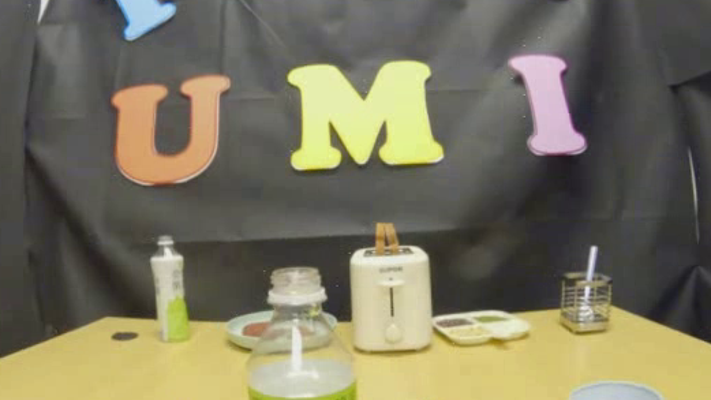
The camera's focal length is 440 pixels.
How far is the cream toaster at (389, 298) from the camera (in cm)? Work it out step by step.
Real size ≈ 12.1 cm
Endpoints: (352, 300), (431, 296)
Apparent size = sqrt((431 - 352)^2 + (300 - 296)^2) = 79 px
Depth = focal length * real size / apparent size = 440 * 12.1 / 79 = 67.4 cm
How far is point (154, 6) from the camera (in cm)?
101.7
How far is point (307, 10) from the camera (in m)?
0.979
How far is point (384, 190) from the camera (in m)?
0.933
